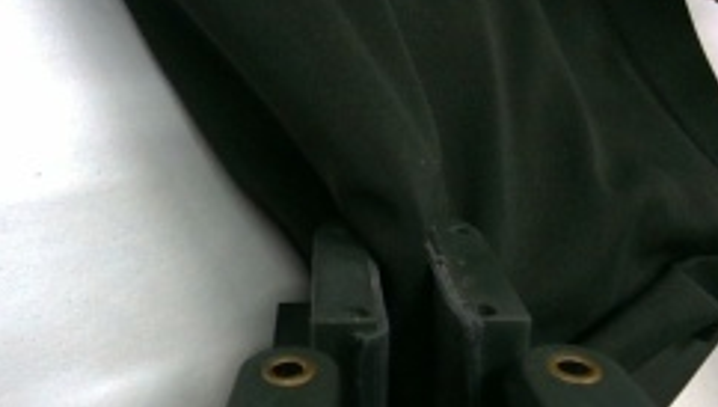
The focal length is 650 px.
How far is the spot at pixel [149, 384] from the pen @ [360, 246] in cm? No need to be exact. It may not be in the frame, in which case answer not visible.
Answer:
not visible
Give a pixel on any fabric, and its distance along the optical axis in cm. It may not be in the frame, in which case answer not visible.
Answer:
[538, 135], 15 cm
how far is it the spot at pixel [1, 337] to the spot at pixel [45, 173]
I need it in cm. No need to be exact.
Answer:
3 cm
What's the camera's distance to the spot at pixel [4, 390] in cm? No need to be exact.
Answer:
9 cm
